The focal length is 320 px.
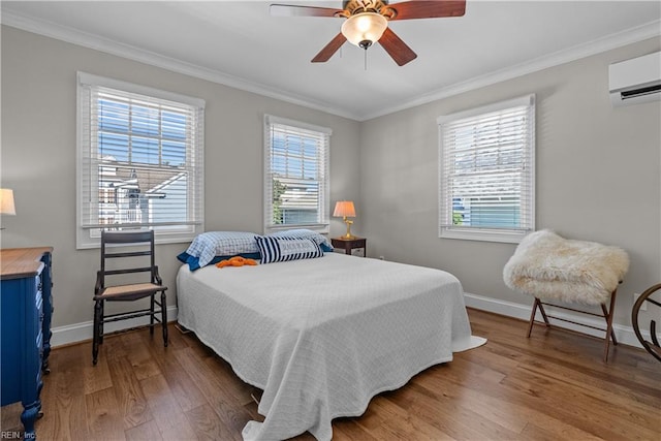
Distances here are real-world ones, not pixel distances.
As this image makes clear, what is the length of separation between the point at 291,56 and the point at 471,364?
313 cm

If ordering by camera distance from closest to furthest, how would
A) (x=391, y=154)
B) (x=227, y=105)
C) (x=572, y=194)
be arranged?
(x=572, y=194), (x=227, y=105), (x=391, y=154)

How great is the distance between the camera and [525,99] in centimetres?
329

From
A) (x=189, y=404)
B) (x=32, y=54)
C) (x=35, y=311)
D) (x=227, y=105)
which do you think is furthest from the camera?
(x=227, y=105)

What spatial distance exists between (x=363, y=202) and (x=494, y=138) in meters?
2.09

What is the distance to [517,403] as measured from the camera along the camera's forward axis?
191 cm

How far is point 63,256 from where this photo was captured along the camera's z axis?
107 inches

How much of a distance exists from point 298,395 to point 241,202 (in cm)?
257

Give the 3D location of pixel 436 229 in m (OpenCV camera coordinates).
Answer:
(1.35, 0.12, 4.09)

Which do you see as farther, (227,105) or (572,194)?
(227,105)

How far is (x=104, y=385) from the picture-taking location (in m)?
2.08

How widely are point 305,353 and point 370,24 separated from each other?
5.95 ft

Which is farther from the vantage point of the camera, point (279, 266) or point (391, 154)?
point (391, 154)

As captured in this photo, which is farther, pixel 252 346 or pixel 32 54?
pixel 32 54

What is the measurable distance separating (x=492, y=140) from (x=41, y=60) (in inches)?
169

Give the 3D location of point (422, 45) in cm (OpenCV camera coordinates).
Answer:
(85, -161, 295)

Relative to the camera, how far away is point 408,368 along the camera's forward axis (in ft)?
6.97

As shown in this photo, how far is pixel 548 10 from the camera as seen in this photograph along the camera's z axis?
95.7 inches

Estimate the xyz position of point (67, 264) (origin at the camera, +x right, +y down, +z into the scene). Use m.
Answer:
(-2.25, 0.38, 2.74)

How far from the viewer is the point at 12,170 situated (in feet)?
8.20

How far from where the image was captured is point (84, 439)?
62.4 inches

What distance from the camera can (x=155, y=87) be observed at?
315 centimetres

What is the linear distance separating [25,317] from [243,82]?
3019 mm
